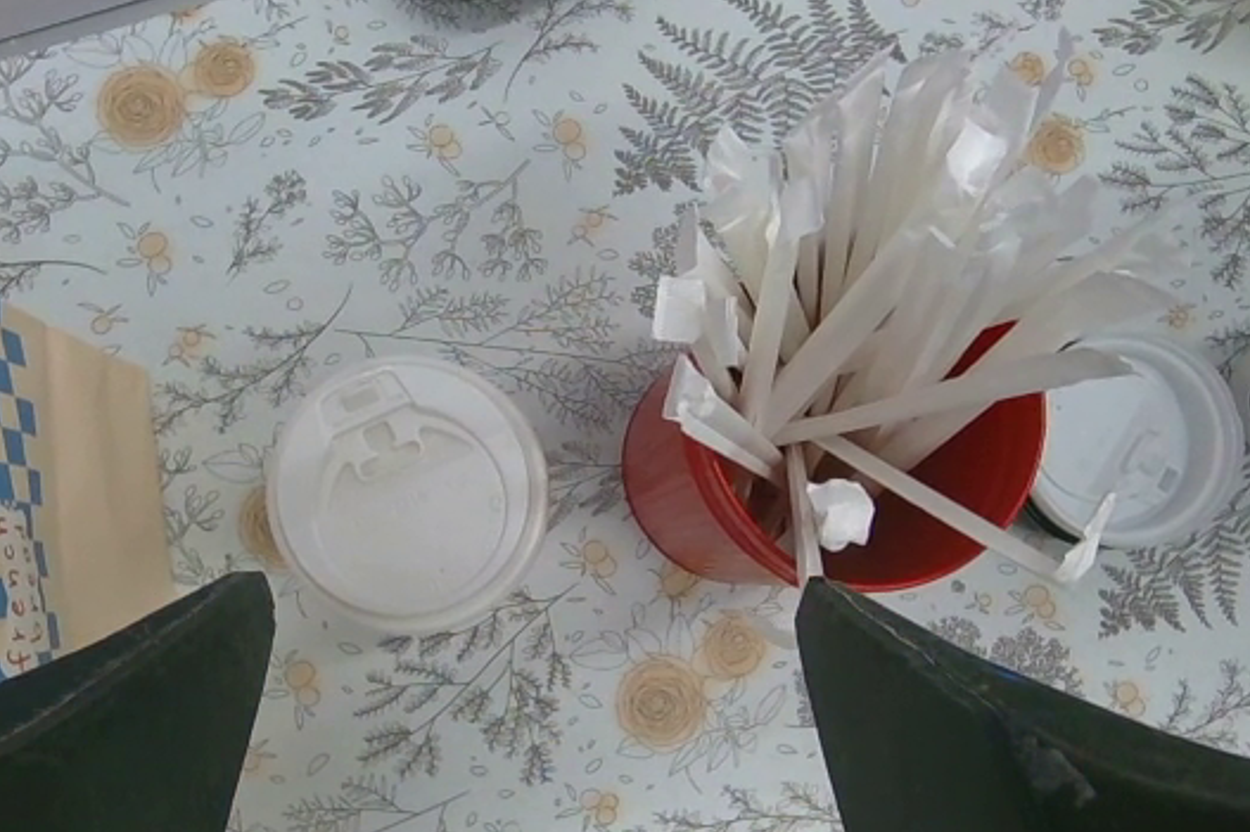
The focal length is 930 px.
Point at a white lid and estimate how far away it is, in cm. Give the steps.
Pixel: (406, 484)
Edges: (295, 417), (524, 570)
Size in pixels = sqrt((524 - 295)**2 + (570 - 417)**2) = 275 px
Real size ~ 8.5 cm
Depth = focal length * real size / size in pixels = 930 * 8.5 / 275 = 28.7 cm
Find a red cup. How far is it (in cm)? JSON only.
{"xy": [729, 536], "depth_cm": 28.1}
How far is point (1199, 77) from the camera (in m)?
0.446
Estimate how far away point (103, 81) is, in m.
0.421
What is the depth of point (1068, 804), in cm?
7.4
